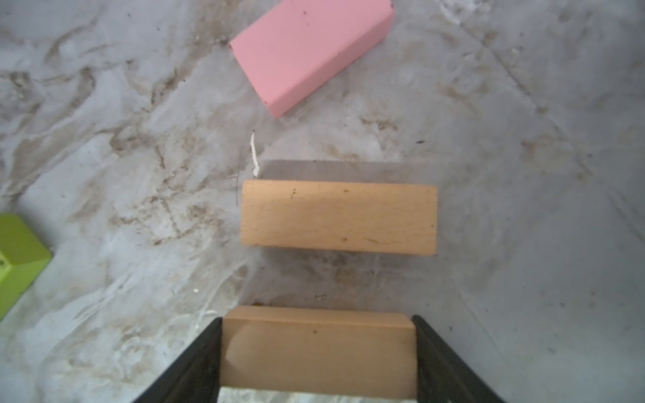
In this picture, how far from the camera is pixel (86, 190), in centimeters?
The camera is 11.0 centimeters from pixel (86, 190).
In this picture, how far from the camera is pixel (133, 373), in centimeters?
The camera is 10.8 centimeters from pixel (133, 373).
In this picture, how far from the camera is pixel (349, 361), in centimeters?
The camera is 8.3 centimeters from pixel (349, 361).
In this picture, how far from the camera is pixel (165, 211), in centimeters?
The camera is 10.7 centimeters from pixel (165, 211).
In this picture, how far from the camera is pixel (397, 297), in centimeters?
The camera is 9.8 centimeters from pixel (397, 297).
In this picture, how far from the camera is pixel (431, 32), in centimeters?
The camera is 9.8 centimeters from pixel (431, 32).
